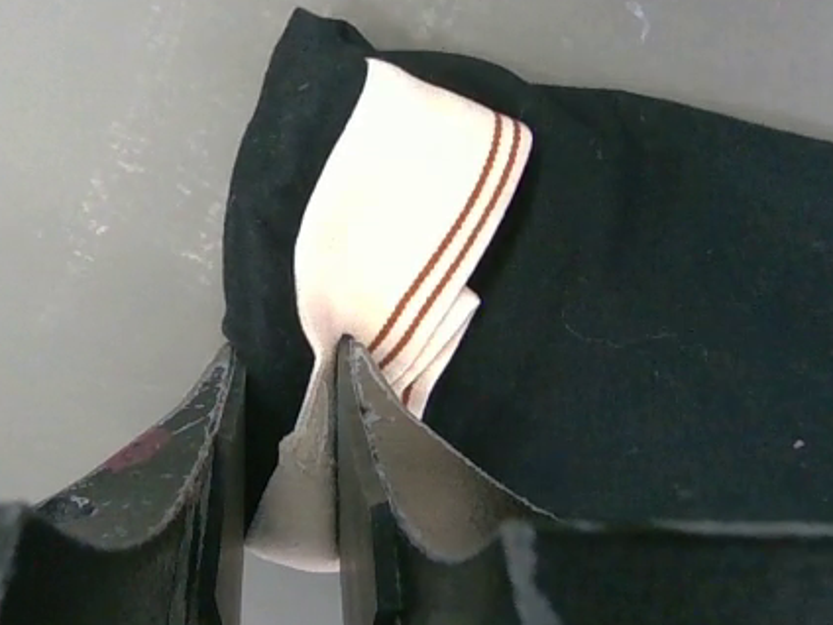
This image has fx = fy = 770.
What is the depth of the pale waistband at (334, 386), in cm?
13.5
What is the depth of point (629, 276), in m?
0.152
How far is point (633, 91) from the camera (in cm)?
15.2
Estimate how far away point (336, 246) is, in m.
0.139
